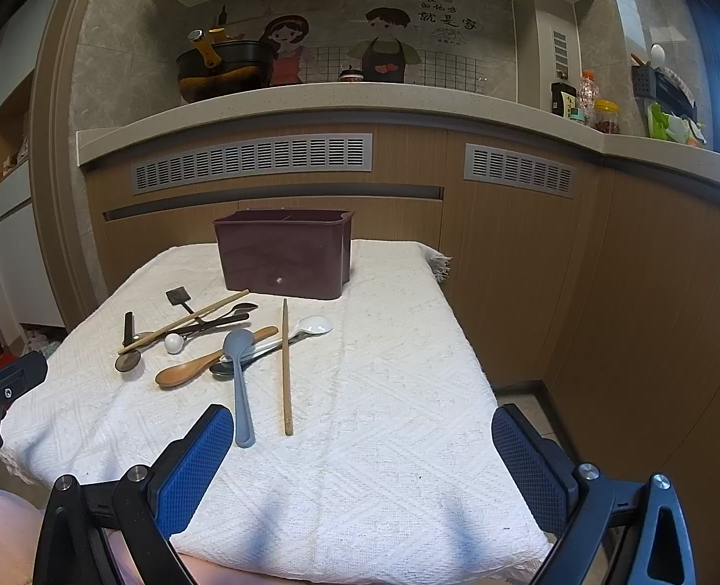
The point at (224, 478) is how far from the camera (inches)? 6.6 in.
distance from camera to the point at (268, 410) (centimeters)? 23.0 cm.
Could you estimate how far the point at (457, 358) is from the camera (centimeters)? 29.4 cm.
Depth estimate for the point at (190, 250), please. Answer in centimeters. 60.6 cm.
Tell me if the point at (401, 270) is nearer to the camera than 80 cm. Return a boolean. True
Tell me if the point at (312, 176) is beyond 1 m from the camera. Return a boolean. False
